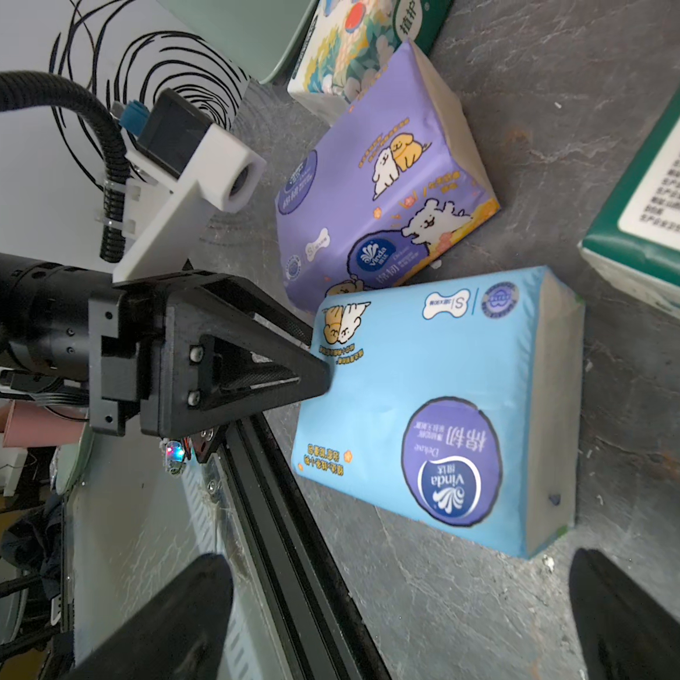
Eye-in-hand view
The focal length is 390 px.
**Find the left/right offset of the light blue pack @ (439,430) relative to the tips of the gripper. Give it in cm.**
1.5 cm to the right, roughly.

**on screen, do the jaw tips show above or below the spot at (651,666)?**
In the picture, the jaw tips are above the spot at (651,666).

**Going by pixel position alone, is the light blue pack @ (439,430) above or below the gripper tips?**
In the image, the light blue pack @ (439,430) is above the gripper tips.

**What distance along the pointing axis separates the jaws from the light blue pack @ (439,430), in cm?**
The light blue pack @ (439,430) is 6.0 cm ahead.

